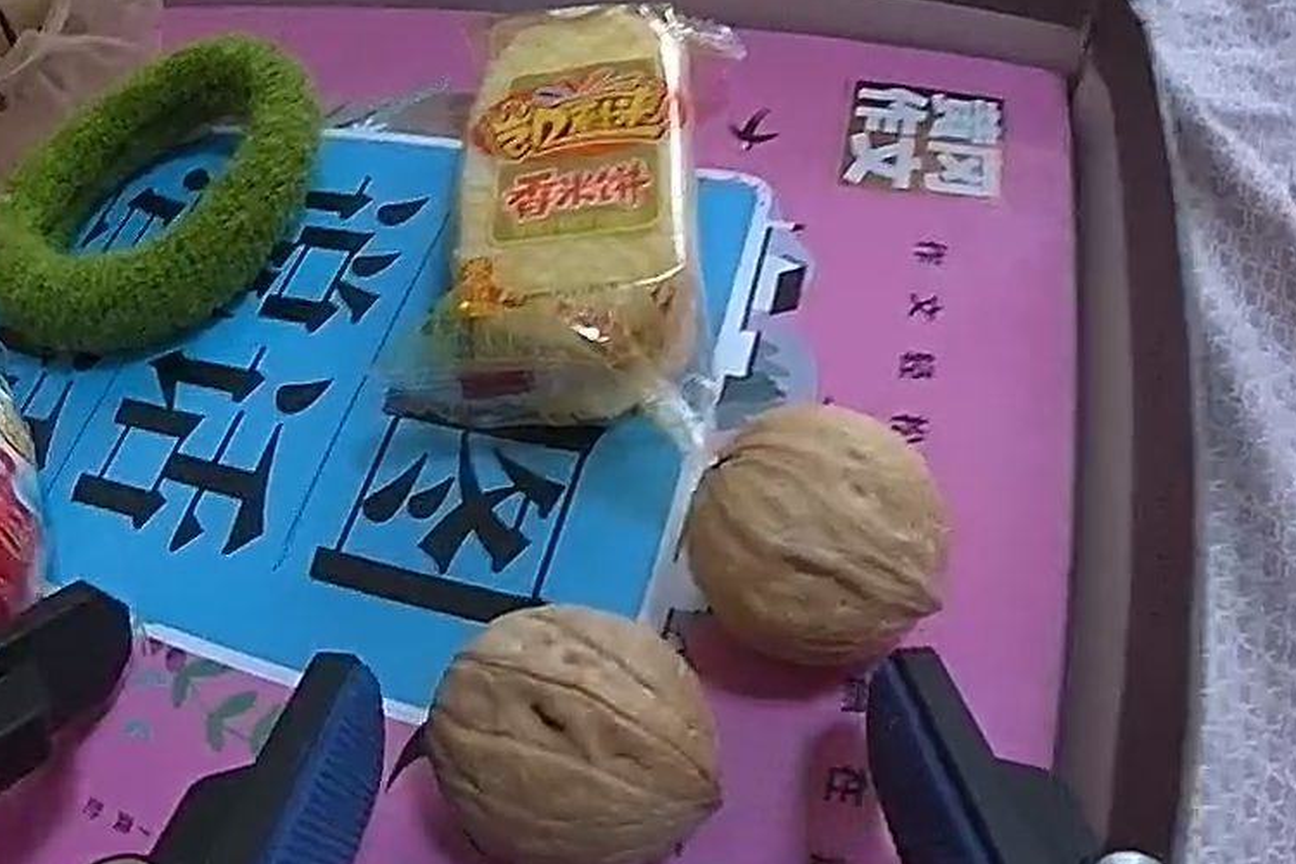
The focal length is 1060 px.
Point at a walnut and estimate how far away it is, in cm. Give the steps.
Location: (571, 740)
Edge pixels: (436, 777), (708, 709)
Span in pixels = sqrt((708 - 436)^2 + (777 - 709)^2) = 280 px
True span ≈ 3.2 cm
Distance = focal length * true span / span in pixels = 1060 * 3.2 / 280 = 12.1 cm
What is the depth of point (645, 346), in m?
0.15
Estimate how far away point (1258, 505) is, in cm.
14.8
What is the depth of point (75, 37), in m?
0.21
